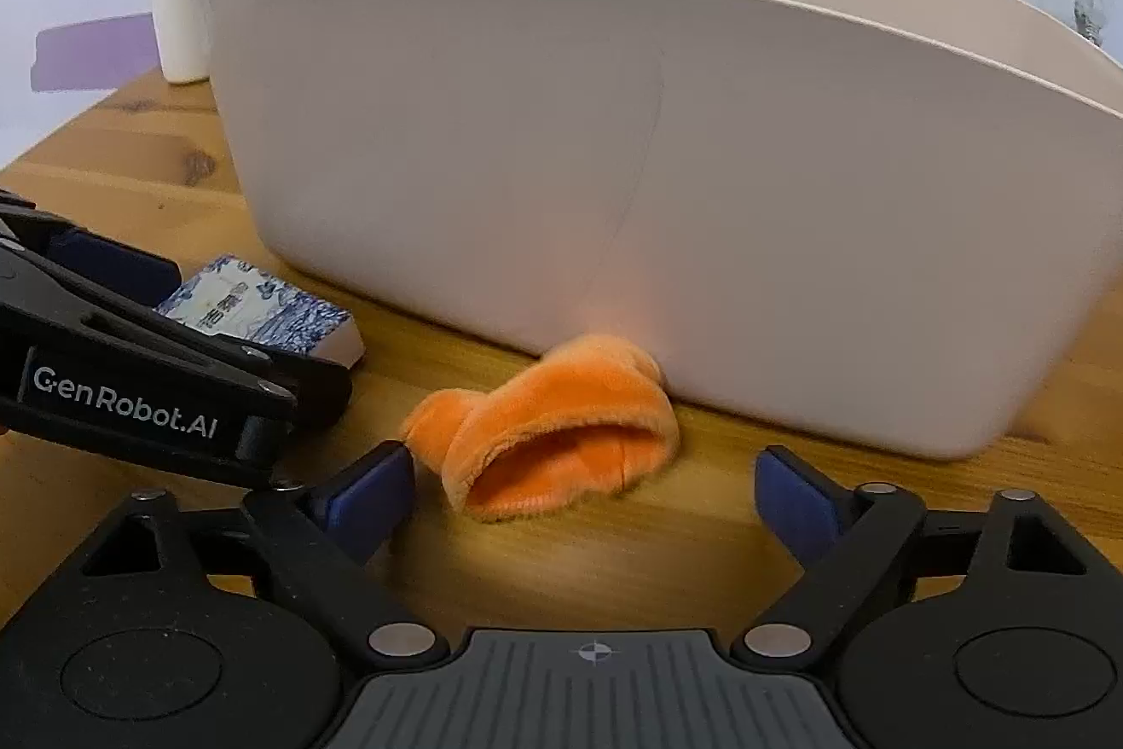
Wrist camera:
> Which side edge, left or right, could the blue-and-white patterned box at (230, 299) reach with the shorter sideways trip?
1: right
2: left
2
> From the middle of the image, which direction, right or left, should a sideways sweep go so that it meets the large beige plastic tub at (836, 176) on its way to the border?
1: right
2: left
1
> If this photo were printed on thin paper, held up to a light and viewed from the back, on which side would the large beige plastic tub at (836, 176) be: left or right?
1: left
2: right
1
